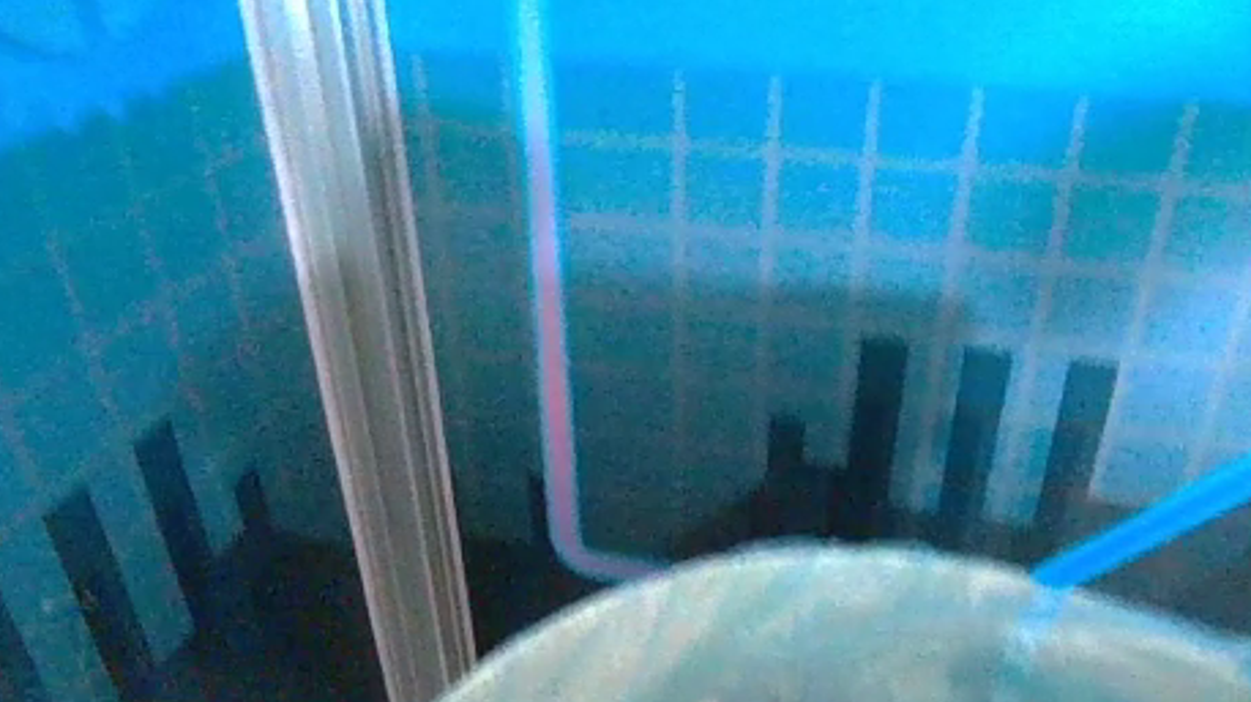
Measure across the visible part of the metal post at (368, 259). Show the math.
Physical size: about 5.4 cm
Opposite edges: (296, 274), (420, 249)
Size in the image = sqrt((420 - 296)^2 + (274 - 249)^2) = 126 px
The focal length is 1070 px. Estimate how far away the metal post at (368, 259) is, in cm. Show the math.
Distance = focal length * physical size / size in the image = 1070 * 5.4 / 126 = 45.9 cm
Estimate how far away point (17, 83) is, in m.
0.298
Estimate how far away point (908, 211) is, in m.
0.418
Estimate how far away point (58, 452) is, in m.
0.333
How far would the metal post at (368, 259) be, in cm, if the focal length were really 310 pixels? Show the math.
Distance = focal length * physical size / size in the image = 310 * 5.4 / 126 = 13.3 cm
